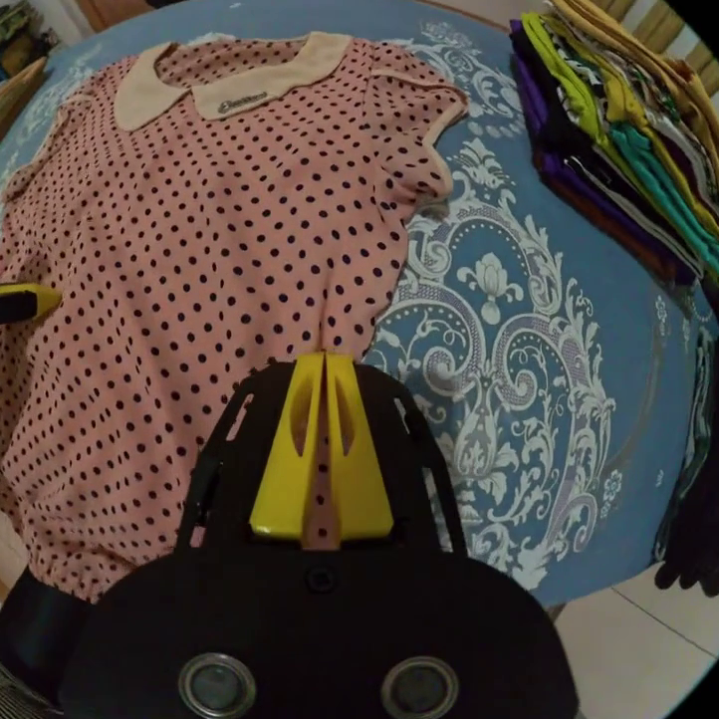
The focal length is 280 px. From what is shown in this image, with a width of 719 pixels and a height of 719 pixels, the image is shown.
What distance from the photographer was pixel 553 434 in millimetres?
307

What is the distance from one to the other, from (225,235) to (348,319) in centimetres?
16.0

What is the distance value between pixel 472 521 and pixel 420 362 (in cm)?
19.6

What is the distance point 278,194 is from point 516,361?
336 mm

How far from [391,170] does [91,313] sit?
385 millimetres

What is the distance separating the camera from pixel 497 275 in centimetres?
30.8

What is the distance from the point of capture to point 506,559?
284 mm

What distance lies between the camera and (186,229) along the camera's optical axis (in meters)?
0.261

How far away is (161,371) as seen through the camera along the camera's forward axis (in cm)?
23.5

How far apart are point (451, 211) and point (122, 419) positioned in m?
0.444

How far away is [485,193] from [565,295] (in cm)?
17.0

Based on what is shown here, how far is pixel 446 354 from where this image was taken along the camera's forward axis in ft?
0.963

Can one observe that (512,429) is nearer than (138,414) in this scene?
No

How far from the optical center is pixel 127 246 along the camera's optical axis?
0.255 m

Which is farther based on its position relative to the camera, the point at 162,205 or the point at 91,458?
the point at 162,205

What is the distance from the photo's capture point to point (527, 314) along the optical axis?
311 mm

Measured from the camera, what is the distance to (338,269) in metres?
0.276

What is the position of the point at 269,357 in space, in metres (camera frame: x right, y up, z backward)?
(-0.088, 0.003, -0.262)

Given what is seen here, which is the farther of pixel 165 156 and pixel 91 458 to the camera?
pixel 165 156

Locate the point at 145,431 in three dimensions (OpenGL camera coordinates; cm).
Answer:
(-22.0, -7.5, -22.8)

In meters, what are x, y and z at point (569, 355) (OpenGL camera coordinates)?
(0.280, 0.007, -0.317)
